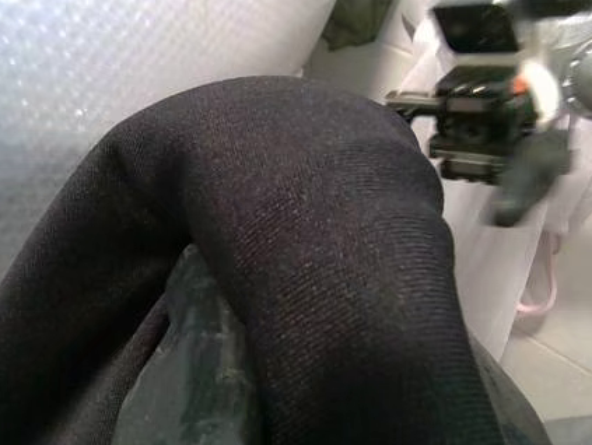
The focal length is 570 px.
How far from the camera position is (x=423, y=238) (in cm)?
6.5

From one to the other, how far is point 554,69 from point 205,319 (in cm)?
34.0

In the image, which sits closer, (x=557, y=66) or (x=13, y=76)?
(x=13, y=76)

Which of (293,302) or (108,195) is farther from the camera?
(108,195)

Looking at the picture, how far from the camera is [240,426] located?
58 millimetres

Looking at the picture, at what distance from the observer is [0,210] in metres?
0.271

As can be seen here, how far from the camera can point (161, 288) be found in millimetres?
100

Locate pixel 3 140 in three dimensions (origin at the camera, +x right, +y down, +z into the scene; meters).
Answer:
(-0.136, -0.038, 0.253)

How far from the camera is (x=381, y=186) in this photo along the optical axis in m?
0.068

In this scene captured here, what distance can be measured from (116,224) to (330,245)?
49 millimetres

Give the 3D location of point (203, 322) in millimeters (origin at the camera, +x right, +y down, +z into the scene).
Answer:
(-11, 12, 68)

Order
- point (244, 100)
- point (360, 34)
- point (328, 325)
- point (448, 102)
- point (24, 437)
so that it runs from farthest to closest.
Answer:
point (360, 34) → point (448, 102) → point (24, 437) → point (244, 100) → point (328, 325)

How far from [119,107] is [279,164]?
259 mm

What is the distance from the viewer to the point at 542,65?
12.90 inches

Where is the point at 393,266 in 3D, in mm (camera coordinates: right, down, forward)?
(10, 5, 61)

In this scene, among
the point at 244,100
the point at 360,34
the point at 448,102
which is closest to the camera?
the point at 244,100

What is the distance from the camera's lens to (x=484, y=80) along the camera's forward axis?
1.065ft

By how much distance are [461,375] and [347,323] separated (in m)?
0.012

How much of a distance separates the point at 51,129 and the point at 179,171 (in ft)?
0.728

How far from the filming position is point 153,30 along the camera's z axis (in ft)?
0.995

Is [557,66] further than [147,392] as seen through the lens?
Yes

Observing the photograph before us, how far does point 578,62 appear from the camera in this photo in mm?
346

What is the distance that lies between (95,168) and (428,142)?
290mm
